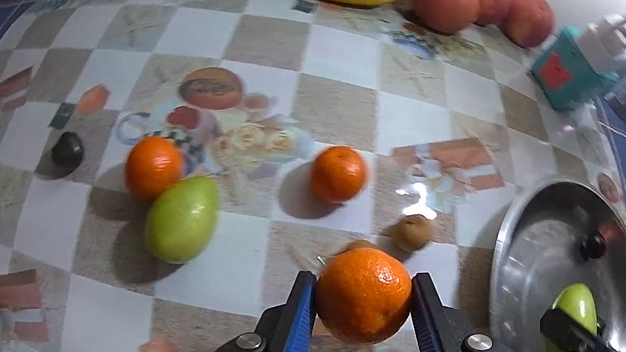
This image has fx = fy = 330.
### Would a ruler show the brown kiwi as wider than 2.4 inches?
no

### How far does the camera sit from the teal box?
11.8 inches

### What's the 3D distance the teal box at [568, 70] to the bowl at [524, 213]?
8.1 inches

### What is the distance between the camera and the bowl?
9.3 inches

### Camera distance of the brown kiwi?
7.9 inches

